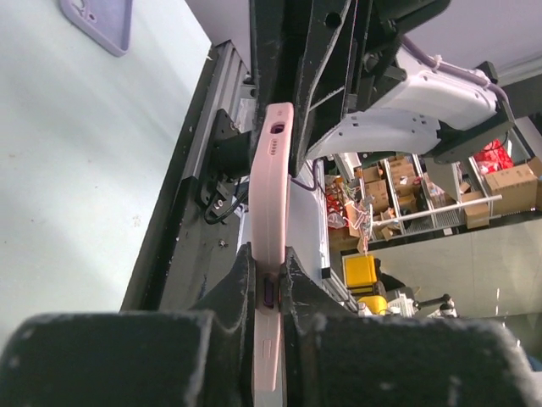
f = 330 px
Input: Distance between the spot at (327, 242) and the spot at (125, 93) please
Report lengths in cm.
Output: approximately 73.8 cm
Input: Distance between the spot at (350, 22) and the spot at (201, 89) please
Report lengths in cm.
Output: approximately 38.9 cm
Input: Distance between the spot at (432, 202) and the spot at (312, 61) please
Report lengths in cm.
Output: approximately 447.3 cm
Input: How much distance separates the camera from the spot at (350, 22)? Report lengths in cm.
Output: approximately 18.7 cm
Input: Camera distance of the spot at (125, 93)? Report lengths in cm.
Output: approximately 36.7 cm
